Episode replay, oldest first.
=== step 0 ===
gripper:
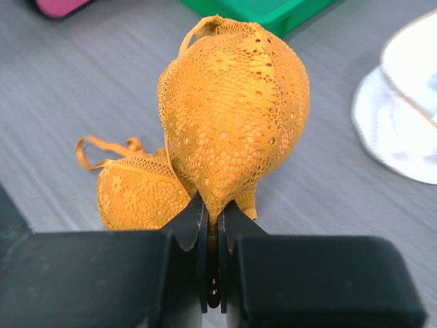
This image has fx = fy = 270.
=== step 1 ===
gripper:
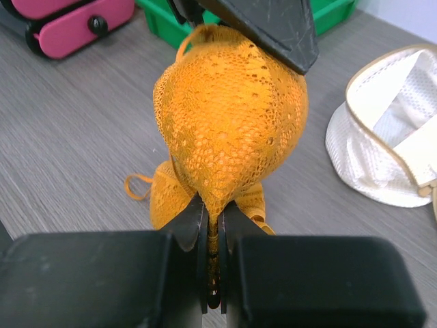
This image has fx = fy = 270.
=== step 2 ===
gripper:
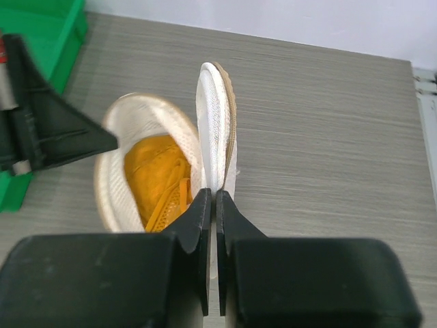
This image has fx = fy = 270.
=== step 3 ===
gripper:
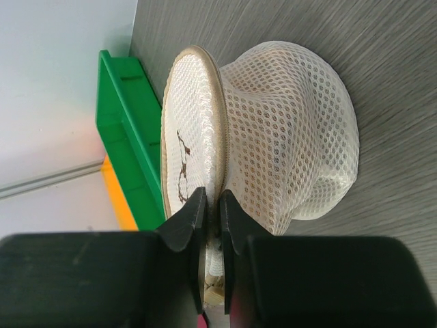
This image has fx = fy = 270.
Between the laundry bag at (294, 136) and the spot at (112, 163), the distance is 51.1 centimetres.
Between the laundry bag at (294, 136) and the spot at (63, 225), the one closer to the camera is the laundry bag at (294, 136).
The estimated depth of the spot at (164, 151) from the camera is 23.3 centimetres.
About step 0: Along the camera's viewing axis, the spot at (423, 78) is 27.5 centimetres out.
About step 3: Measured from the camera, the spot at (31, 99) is 48.0 centimetres away.
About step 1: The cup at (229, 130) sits 11.2 centimetres from the camera.
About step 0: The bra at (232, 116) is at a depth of 11.2 centimetres.
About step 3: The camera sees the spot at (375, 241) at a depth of 3.5 centimetres.
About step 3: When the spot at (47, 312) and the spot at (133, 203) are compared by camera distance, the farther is the spot at (133, 203).
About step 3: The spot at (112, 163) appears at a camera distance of 59.3 centimetres.
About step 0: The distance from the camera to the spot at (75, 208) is 26.2 centimetres.
